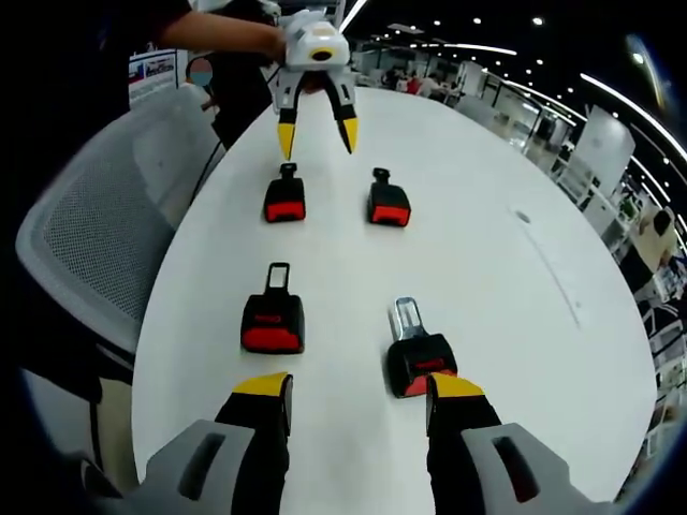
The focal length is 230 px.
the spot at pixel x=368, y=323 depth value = 8 inches.
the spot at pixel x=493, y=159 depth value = 23 inches.
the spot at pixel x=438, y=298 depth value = 9 inches.
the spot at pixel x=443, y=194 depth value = 14 inches.
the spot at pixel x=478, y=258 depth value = 11 inches.
